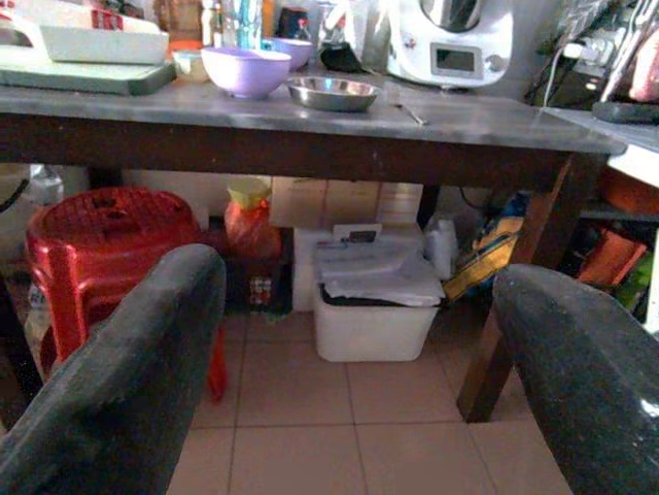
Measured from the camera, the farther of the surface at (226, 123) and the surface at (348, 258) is the surface at (348, 258).
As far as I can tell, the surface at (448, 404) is 107 cm from the camera.
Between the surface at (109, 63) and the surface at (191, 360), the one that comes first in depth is the surface at (191, 360).
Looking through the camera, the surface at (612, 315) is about 7 cm away.
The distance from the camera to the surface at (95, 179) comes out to 121 cm.
